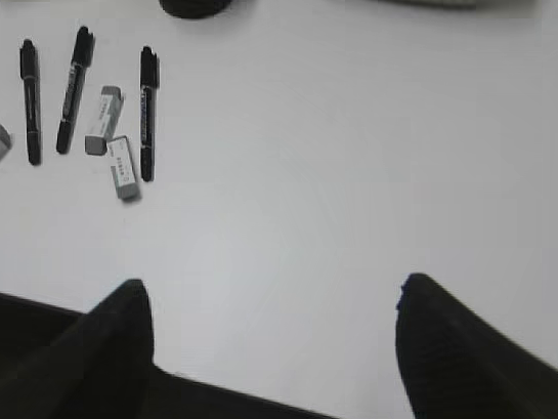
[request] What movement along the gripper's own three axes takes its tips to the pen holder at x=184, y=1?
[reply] left by 8cm, up by 6cm and forward by 40cm
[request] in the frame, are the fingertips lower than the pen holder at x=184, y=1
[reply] yes
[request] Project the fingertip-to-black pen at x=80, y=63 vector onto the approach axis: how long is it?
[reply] 36cm
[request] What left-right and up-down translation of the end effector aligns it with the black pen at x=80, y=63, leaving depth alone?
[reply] left by 16cm and up by 1cm
